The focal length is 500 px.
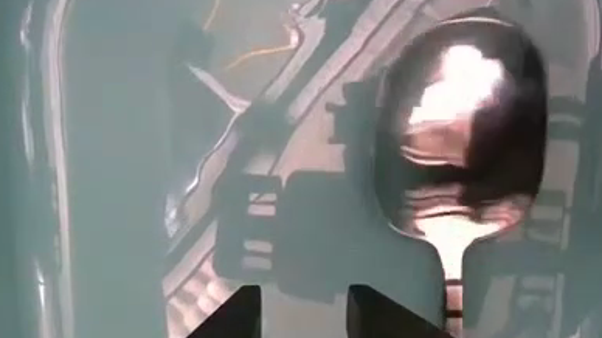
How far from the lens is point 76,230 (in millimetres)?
134

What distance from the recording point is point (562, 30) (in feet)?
0.383

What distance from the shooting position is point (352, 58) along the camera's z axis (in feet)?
0.404

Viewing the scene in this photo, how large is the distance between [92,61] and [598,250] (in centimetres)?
13.3

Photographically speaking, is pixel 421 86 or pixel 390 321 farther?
pixel 421 86

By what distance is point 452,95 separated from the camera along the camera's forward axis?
0.116 m

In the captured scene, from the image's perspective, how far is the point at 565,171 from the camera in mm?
120

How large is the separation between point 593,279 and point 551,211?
0.019 metres

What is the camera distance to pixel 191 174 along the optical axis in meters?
0.131

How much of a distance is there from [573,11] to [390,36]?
3.8 cm

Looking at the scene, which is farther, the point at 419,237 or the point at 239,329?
the point at 419,237

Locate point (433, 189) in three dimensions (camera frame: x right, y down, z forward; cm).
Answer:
(3.0, 0.5, 11.9)

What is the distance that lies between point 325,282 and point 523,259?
48mm

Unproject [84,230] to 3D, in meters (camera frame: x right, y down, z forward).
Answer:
(-0.060, 0.017, 0.134)

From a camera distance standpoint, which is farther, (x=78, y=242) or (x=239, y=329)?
(x=78, y=242)

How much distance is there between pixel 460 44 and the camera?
116mm

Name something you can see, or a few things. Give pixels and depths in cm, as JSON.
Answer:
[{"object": "all-silver spoon", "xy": [461, 141], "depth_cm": 11.6}]

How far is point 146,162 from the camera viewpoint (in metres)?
0.133
